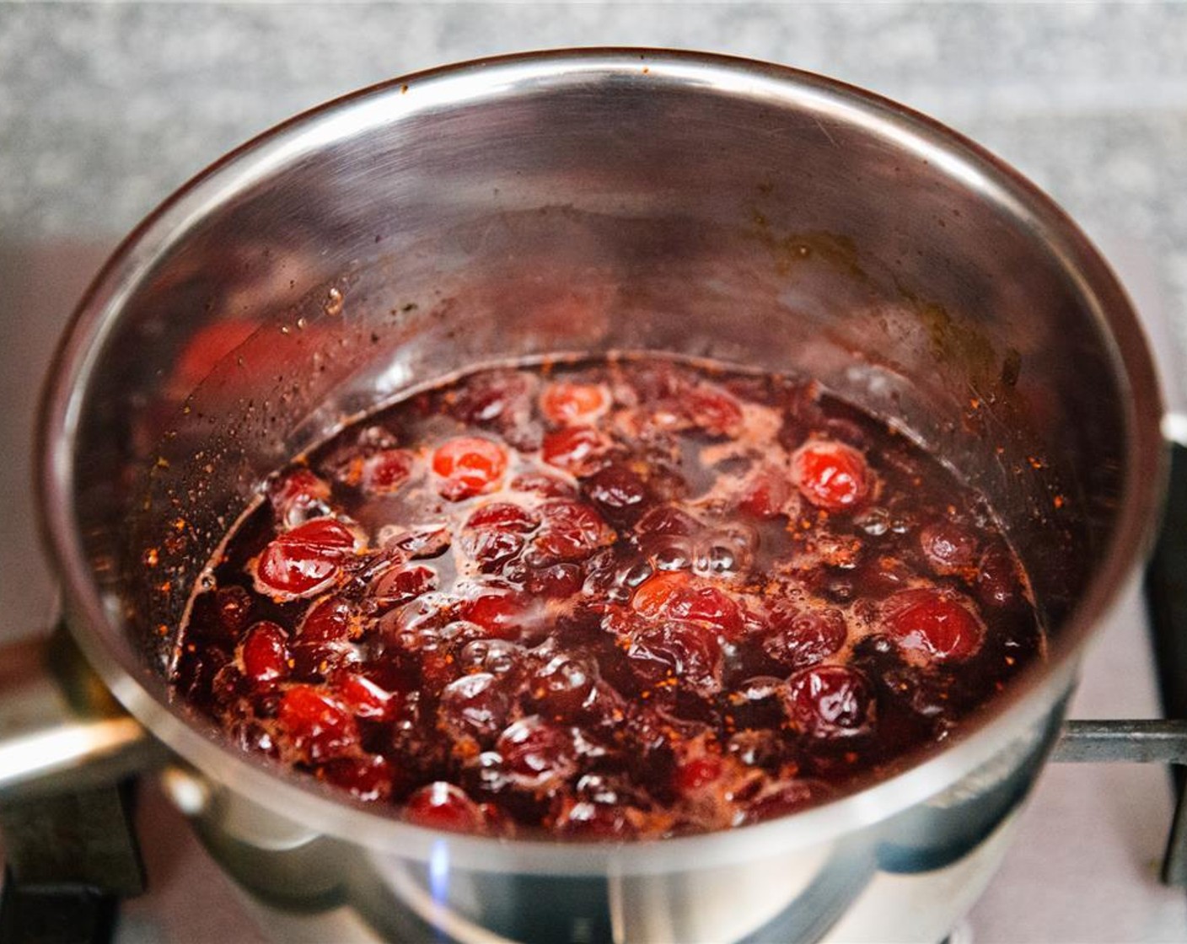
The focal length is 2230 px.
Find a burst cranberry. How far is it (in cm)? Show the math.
Pixel: (687, 602)
Edge pixels: (637, 588), (742, 618)
Size in the image = √((742 - 637)² + (618 - 588)²) = 109 px
True size ≈ 1.8 cm
Depth = focal length × true size / size in the image = 2230 × 1.8 / 109 = 36.8 cm
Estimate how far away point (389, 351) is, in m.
0.423
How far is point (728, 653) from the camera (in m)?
0.363
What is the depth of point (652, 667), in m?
0.360
